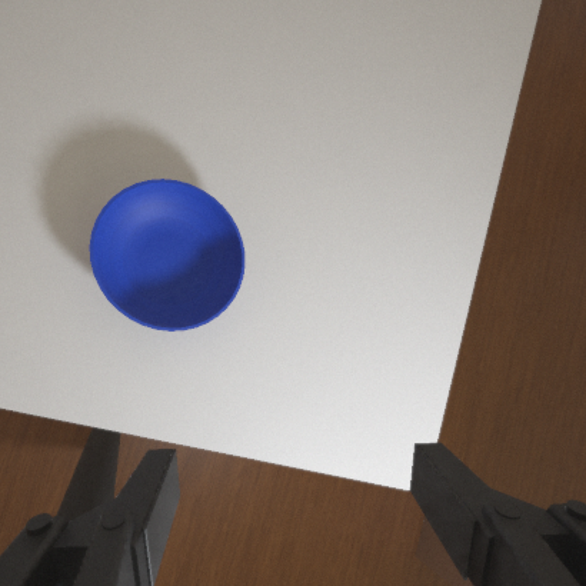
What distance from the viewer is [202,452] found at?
116.5 centimetres

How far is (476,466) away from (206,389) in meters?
1.76

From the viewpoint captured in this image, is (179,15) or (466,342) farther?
(466,342)

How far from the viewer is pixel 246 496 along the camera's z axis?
121.1 cm

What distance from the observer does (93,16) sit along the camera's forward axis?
0.35 m

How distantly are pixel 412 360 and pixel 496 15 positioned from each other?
0.50 metres

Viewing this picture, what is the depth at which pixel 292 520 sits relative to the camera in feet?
4.17

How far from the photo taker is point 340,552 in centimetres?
134.2

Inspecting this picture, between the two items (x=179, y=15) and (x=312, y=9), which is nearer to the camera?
(x=179, y=15)

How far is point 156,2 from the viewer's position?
37.7 centimetres

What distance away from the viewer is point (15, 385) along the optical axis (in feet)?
0.94

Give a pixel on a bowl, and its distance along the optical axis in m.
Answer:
(167, 255), 0.350 m

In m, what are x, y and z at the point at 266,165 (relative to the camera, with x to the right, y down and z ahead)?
(-0.030, -0.135, 0.409)

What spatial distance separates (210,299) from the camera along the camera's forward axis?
35.2 centimetres

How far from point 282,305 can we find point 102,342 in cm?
18.6

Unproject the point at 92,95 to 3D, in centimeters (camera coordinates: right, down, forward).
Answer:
(-18.6, -18.0, 34.2)

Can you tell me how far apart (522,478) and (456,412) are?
1.811 feet
